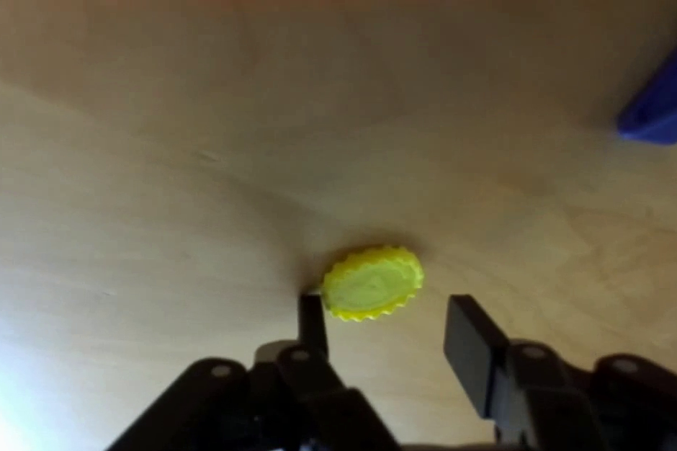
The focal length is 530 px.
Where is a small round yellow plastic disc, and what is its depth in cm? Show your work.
Position in the image: (371, 282)
Opposite edges: (323, 300), (420, 266)
Apparent size = sqrt((420 - 323)**2 + (300 - 266)**2) = 103 px
Physical size ~ 3.0 cm
Depth = focal length * physical size / apparent size = 530 * 3.0 / 103 = 15.4 cm
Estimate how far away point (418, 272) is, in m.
0.158
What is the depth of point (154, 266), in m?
0.138
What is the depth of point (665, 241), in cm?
18.9
